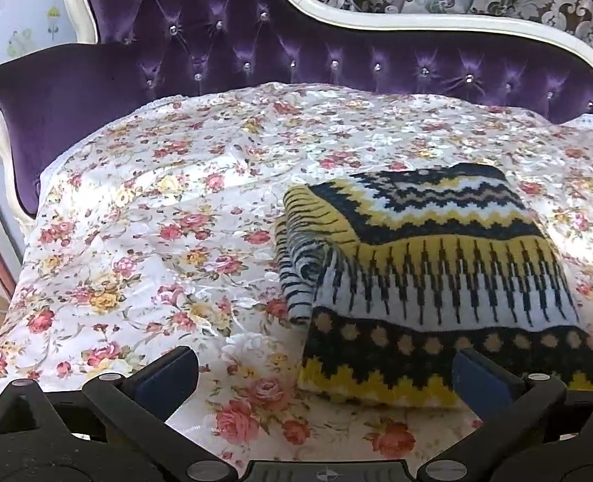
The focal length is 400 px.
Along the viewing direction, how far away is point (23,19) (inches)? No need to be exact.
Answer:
24 inches
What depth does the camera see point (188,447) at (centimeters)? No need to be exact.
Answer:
7 centimeters
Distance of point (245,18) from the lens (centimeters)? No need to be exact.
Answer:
75 centimeters
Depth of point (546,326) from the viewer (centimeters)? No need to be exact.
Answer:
19 centimeters
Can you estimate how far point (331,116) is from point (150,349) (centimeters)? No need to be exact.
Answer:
48 centimeters
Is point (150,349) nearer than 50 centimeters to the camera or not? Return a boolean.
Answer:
true
